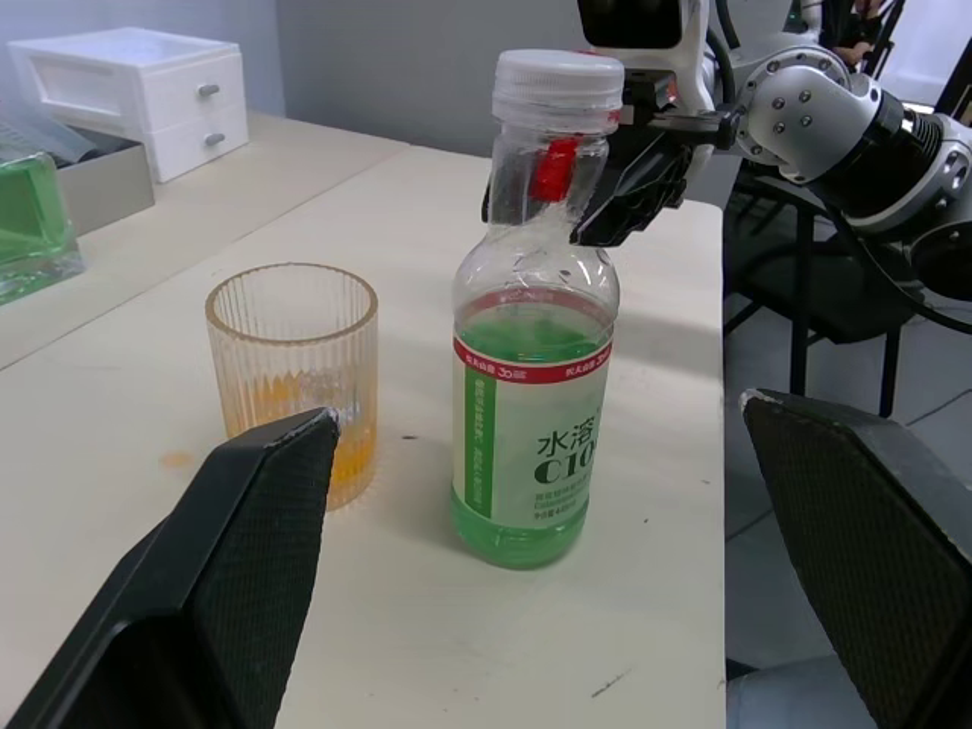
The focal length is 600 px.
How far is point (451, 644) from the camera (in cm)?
22.4
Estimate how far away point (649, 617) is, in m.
0.243
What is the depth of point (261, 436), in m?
0.082
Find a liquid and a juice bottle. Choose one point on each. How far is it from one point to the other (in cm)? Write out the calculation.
Liquid: at (514, 333), depth ≈ 20.7 cm
Juice bottle: at (535, 296), depth ≈ 20.4 cm
Gap in the image plane ≈ 1.4 cm
Depth gap = 20.7 - 20.4 = 0.3 cm
Total distance = √(gap in the image plane² + depth gap²) = √(1.4² + 0.3²) = 1.4 cm
